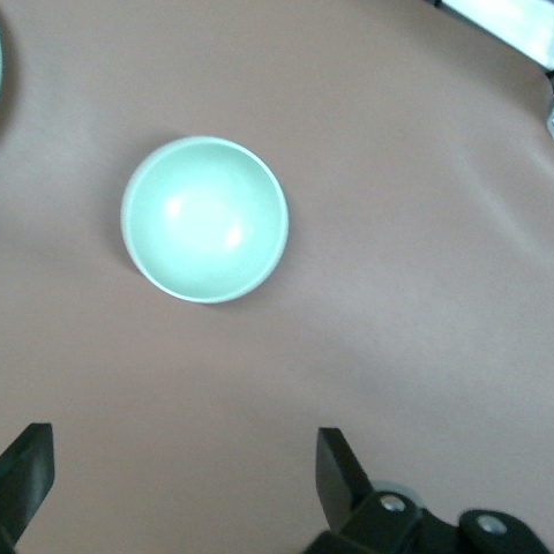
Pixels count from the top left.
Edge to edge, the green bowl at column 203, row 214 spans 13.7 centimetres.
